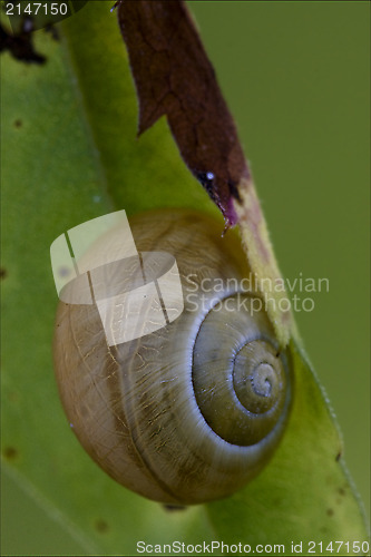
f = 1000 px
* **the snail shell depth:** 6.1 cm
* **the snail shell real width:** 1.8 cm
